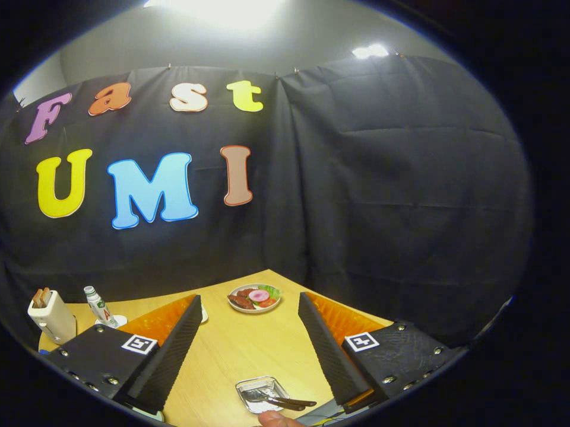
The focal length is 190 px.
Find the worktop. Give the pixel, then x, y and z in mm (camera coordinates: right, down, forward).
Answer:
(230, 350), at (-127, 419, 380)

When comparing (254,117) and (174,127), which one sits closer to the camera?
(174,127)

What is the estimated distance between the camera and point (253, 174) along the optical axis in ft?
3.045

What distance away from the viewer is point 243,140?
88.5 cm

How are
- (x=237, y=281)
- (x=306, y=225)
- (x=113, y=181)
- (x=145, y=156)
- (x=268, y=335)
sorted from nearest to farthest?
(x=268, y=335) → (x=113, y=181) → (x=145, y=156) → (x=237, y=281) → (x=306, y=225)

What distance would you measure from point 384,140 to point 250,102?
712mm

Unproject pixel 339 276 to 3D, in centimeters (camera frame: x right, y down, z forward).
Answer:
(27.5, 34.3, 87.2)

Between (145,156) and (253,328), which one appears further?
(145,156)

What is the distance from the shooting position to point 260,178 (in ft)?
3.137

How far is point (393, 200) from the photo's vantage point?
27.30 inches

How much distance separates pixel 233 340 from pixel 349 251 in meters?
0.635

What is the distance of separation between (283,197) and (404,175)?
60.0 cm

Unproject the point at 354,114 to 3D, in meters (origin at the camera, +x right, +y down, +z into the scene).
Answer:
(0.329, -0.502, 0.722)

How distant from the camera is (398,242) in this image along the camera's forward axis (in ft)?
2.264

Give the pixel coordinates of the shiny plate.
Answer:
[262, 384]

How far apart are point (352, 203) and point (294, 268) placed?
51.3 cm

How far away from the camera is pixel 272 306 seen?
622 millimetres

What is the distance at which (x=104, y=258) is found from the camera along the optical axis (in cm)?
48.9

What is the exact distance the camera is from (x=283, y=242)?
1.027 m
